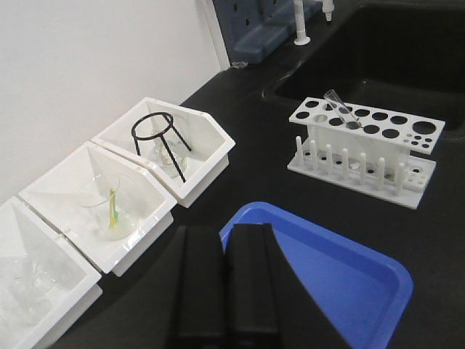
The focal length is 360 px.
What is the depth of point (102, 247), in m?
0.648
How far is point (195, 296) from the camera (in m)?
0.084
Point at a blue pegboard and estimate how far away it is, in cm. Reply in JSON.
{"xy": [256, 25], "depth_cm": 103.2}
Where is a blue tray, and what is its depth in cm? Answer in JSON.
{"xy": [360, 287], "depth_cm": 47.3}
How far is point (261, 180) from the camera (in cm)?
66.5
